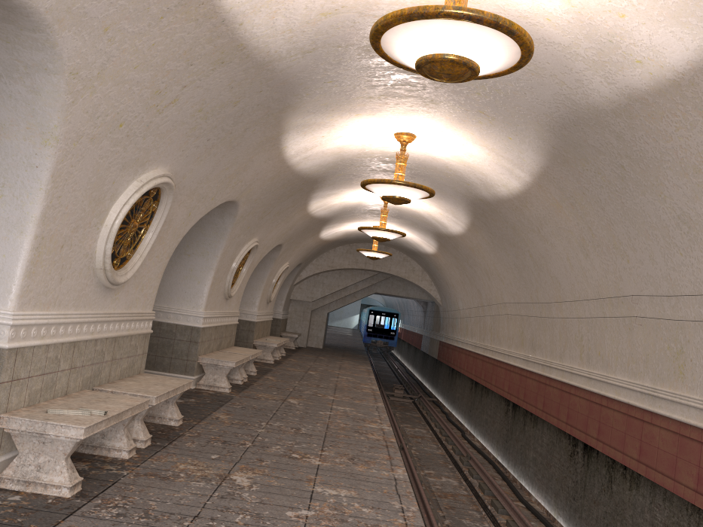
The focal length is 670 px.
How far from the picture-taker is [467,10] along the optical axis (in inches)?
143

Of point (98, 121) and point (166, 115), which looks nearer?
point (98, 121)

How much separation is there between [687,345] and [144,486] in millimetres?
5001

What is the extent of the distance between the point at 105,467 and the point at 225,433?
6.94ft

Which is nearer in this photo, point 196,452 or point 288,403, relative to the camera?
point 196,452

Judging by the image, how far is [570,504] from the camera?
9.20 metres

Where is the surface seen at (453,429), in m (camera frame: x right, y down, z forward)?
(2.59, 4.19, 16.84)

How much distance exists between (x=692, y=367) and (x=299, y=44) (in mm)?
4627

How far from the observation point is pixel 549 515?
976 centimetres

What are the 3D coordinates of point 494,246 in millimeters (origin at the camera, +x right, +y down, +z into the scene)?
(2681, -318, 12501)

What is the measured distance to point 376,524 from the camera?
16.5 ft

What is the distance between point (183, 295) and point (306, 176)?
2730 mm

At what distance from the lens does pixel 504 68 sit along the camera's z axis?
4.25 m

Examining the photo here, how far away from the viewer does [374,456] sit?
7429mm

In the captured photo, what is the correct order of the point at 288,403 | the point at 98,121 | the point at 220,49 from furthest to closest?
1. the point at 288,403
2. the point at 220,49
3. the point at 98,121

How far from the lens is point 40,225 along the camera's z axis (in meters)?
4.73

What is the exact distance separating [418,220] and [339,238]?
18.0ft

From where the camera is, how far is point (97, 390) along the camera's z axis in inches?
250

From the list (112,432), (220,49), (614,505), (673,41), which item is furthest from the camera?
(614,505)

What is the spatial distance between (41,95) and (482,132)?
5.21 m

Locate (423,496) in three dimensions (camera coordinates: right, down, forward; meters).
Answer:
(0.98, 3.19, 9.13)

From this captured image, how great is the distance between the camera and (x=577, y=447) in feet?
30.2

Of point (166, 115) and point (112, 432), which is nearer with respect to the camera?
point (166, 115)
